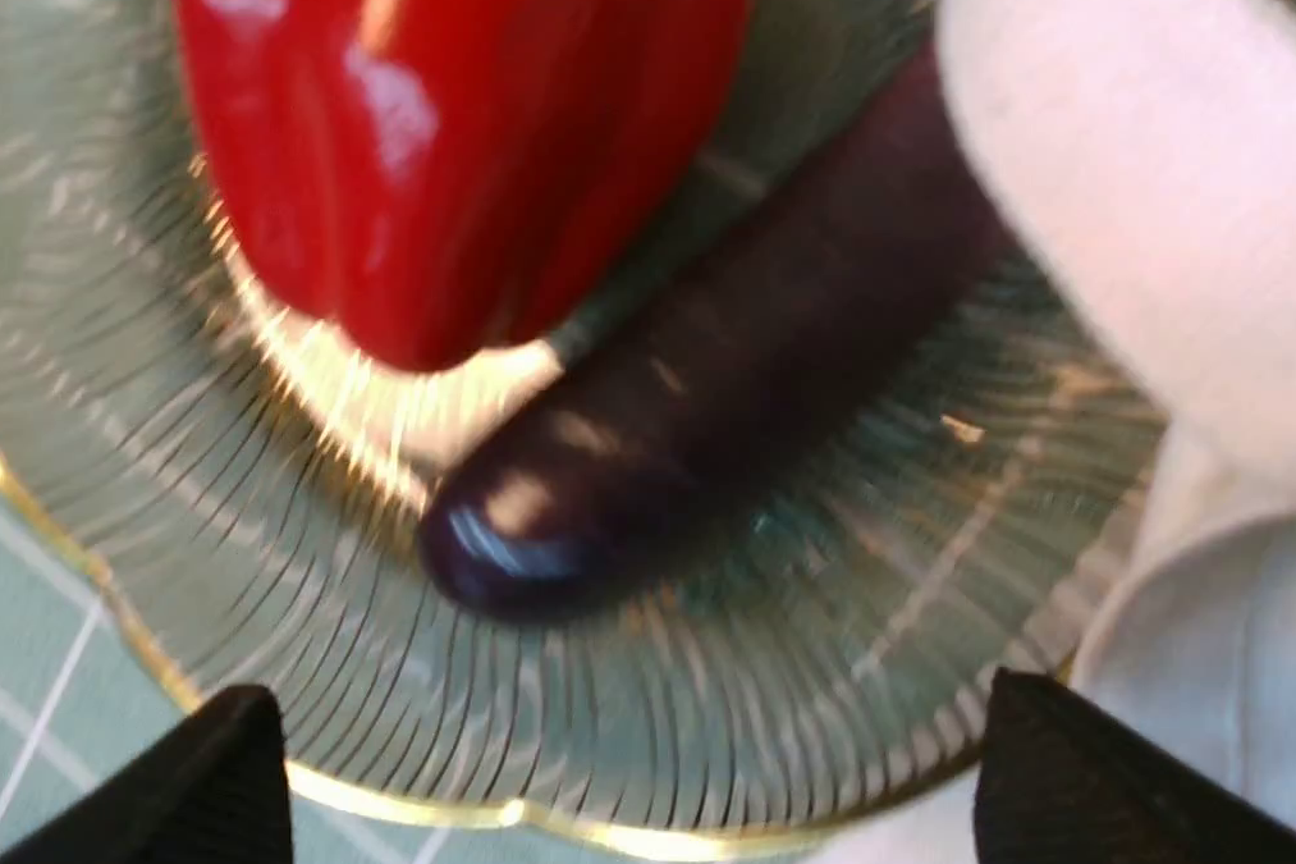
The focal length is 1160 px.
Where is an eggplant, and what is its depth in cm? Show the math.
Pixel: (692, 416)
Edge pixels: (664, 293), (801, 445)
Span in the image = sqrt((801 - 664)**2 + (445 - 293)**2) = 205 px
True span ~ 2.9 cm
Distance = focal length * true span / span in the image = 1160 * 2.9 / 205 = 16.4 cm
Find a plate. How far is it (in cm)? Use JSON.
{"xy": [462, 696], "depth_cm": 20.1}
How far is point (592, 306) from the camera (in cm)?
20.0
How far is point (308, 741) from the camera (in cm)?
19.2
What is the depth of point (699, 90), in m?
0.161
